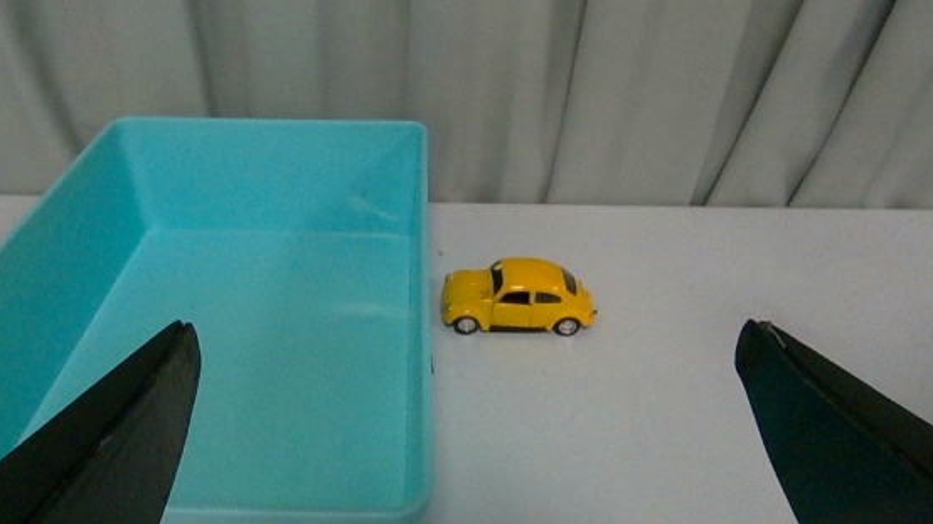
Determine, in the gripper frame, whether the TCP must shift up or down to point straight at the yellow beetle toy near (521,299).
down

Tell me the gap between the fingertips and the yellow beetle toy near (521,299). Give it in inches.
14.2 in

